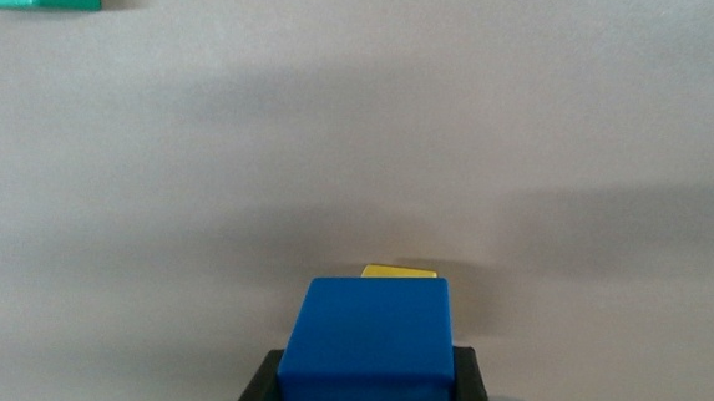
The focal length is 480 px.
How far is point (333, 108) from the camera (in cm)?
30.6
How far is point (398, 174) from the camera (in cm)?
31.3
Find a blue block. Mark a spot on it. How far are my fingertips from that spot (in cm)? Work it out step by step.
Where the fingertips would meet: pixel (370, 370), depth ≈ 16.4 cm
Blue block: pixel (366, 366), depth ≈ 13.5 cm
Ahead = object depth − fingertip depth = 13.5 − 16.4 = -2.9 cm
Right of the fingertips ≈ 0.1 cm
Down from the fingertips ≈ -1.2 cm
Distance = √(ahead² + right² + down²) = √((-2.9)² + 0.1² + (-1.2)²) = 3.1 cm
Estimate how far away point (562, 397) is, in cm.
34.6
